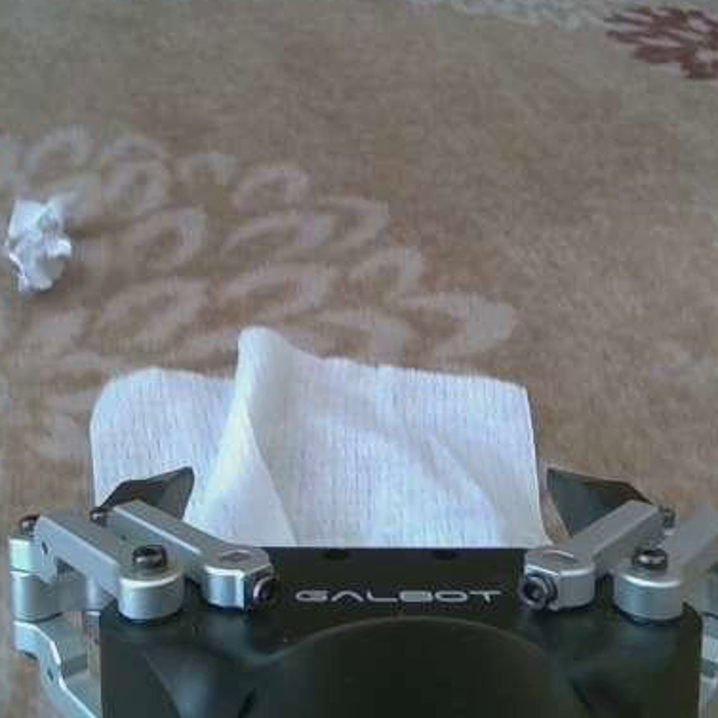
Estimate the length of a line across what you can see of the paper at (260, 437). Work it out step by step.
Actual span ≈ 16.1 cm
Edge pixels: (90, 437), (534, 437)
Apparent span = 534 - 90 = 444 px
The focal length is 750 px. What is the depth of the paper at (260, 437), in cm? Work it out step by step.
Distance from the camera = focal length · actual span / apparent span = 750 · 16.1 / 444 = 27.2 cm
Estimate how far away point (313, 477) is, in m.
0.255
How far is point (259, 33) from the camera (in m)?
0.591
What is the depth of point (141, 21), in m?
0.587
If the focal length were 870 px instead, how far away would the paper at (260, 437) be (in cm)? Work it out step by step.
Distance from the camera = focal length · actual span / apparent span = 870 · 16.1 / 444 = 31.5 cm
